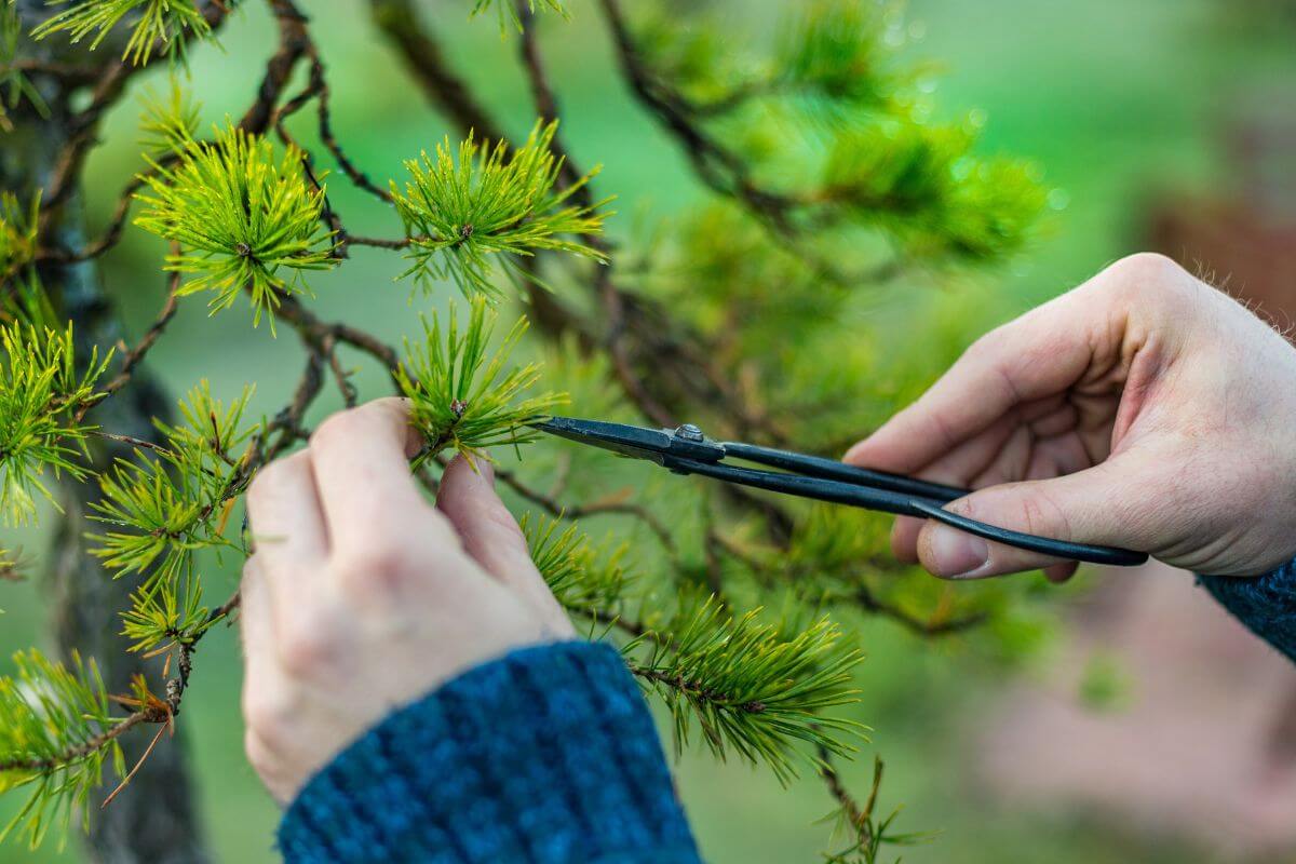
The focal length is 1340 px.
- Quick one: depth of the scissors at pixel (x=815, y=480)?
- 40.2 centimetres
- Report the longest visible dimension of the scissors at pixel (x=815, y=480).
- 18.5 centimetres
